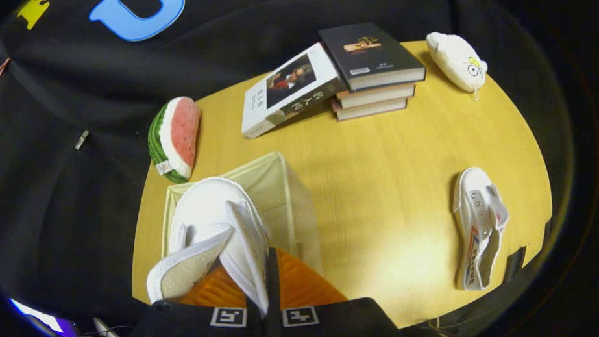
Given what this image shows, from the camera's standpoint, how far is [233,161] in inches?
19.69

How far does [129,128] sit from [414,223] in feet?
3.451

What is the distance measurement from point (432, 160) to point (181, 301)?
1.406 feet

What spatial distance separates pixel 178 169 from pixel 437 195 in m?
0.582

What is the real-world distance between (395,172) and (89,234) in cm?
110.6

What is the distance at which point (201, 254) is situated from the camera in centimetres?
10.0

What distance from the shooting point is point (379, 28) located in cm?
41.5

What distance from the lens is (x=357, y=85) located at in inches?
14.35

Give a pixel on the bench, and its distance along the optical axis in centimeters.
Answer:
(382, 171), 38.0 centimeters

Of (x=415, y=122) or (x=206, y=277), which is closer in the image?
(x=206, y=277)

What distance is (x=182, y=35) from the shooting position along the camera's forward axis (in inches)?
18.64

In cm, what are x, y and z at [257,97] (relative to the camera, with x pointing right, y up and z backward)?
(-9.9, 20.6, -49.9)

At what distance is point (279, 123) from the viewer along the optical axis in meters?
0.463

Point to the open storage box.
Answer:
[291,197]

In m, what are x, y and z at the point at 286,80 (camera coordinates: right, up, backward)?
(-0.023, 0.231, -0.448)

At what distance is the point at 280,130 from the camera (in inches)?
19.75

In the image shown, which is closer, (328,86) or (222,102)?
(328,86)

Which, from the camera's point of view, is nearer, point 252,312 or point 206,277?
point 252,312

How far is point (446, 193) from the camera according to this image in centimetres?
31.5
